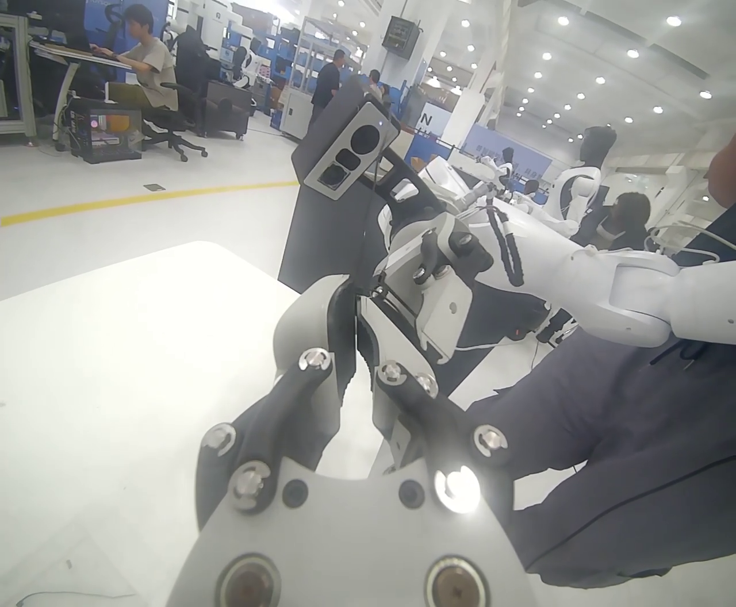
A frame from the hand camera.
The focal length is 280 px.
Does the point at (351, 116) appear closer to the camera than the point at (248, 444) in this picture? no
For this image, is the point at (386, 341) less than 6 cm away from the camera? no
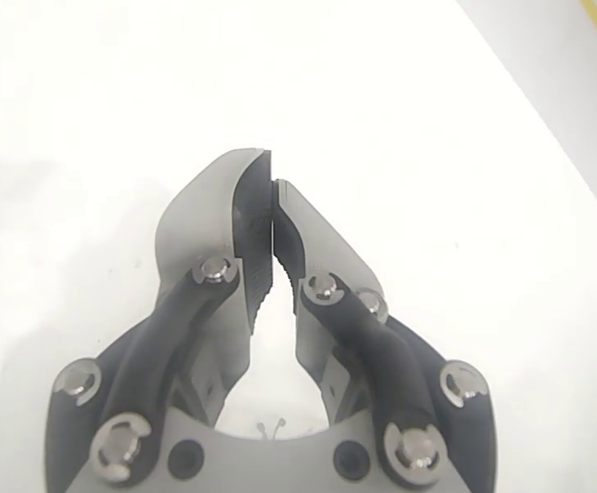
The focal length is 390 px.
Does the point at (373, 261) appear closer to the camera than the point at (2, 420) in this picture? no
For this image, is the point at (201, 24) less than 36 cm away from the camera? yes
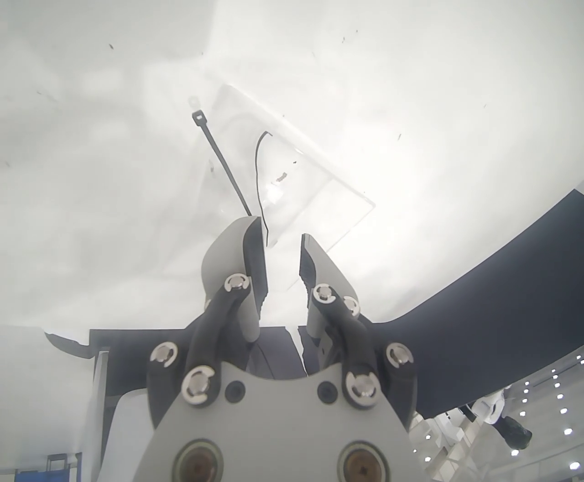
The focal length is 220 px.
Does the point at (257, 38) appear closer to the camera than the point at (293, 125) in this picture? yes
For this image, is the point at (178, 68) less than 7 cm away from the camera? no
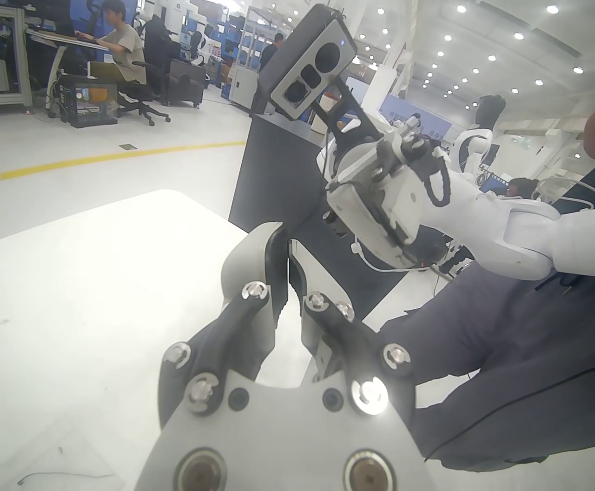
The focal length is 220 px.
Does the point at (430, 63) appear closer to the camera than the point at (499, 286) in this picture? no
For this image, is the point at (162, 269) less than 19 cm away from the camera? no
